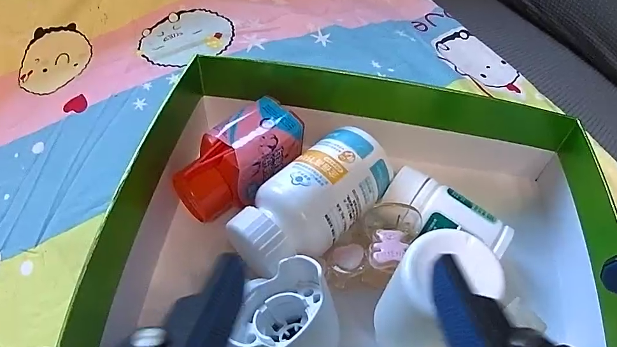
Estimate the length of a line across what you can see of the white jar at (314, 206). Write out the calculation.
Real size ~ 4.8 cm
Edge pixels: (284, 168), (339, 237)
Apparent size = sqrt((339 - 284)**2 + (237 - 168)**2) = 88 px
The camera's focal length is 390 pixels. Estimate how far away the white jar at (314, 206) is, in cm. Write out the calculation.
Depth = focal length * real size / apparent size = 390 * 4.8 / 88 = 21.3 cm
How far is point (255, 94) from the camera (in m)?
0.26
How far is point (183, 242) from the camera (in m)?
0.22
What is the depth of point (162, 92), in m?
0.31
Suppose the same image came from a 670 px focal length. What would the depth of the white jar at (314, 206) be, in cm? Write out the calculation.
Depth = focal length * real size / apparent size = 670 * 4.8 / 88 = 36.5 cm
